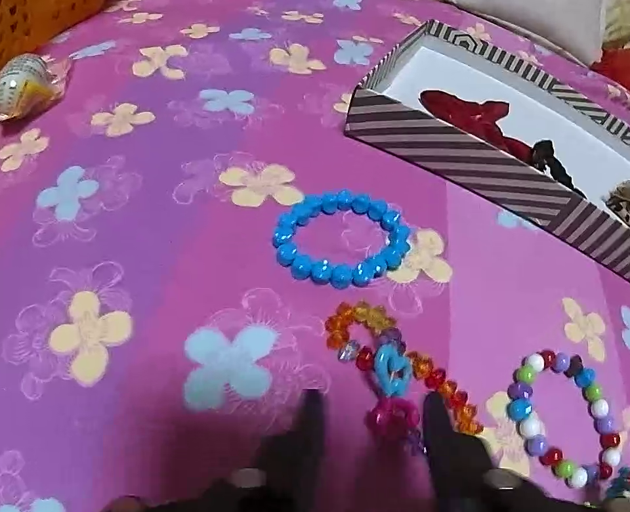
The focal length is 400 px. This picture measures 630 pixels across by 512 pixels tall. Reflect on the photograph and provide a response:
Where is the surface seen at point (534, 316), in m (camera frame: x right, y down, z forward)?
(0.115, 0.030, 0.190)

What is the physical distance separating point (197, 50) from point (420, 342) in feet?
0.887

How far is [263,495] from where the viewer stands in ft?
0.247

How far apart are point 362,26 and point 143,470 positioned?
17.81 inches

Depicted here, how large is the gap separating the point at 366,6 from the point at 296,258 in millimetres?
444

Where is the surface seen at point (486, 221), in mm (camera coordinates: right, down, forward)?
(102, -23, 228)

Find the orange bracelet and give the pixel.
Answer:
(376, 363)

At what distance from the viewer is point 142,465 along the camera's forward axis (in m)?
0.120

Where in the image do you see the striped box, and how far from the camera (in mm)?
(507,167), 215 mm

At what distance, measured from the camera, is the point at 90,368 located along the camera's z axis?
0.139 m

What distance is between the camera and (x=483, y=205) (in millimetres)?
237

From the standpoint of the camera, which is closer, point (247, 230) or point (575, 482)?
point (575, 482)

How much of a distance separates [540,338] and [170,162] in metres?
0.221

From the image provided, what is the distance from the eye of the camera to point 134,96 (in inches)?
9.95

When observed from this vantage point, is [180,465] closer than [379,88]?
Yes

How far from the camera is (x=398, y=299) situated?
0.595 ft

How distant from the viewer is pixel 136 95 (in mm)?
254

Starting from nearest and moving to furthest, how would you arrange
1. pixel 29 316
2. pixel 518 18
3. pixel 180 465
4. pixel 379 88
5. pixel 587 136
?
pixel 180 465 → pixel 29 316 → pixel 379 88 → pixel 587 136 → pixel 518 18

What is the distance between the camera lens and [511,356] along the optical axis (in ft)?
0.562
